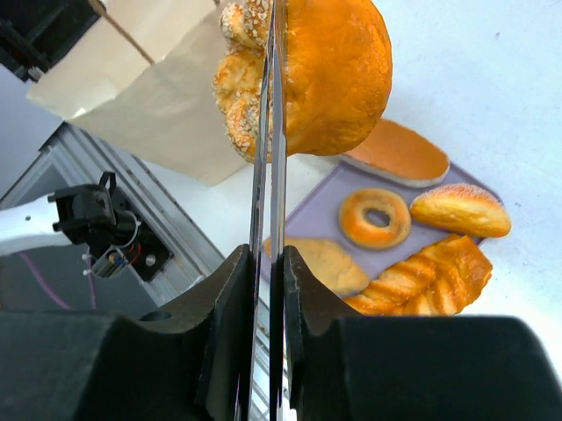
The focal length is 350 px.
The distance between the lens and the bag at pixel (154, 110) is 0.36m.
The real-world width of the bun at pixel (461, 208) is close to 0.06m.
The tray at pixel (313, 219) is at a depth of 0.52m.
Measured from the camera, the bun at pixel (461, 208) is 0.41m away.
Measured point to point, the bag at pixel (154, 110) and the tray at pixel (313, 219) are 0.27m apart.
